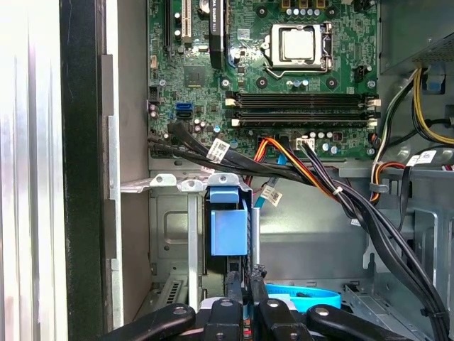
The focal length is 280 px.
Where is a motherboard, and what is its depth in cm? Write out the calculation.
Position in the image: (245, 71)
Edge pixels: (149, 80), (376, 80)
Size in the image = 376 - 149 = 227 px
Physical size ≈ 24.5 cm
Distance from the camera = focal length × physical size / size in the image = 280 × 24.5 / 227 = 30.2 cm
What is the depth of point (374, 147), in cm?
29.9
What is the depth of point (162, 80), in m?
0.294
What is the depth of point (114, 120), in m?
0.148
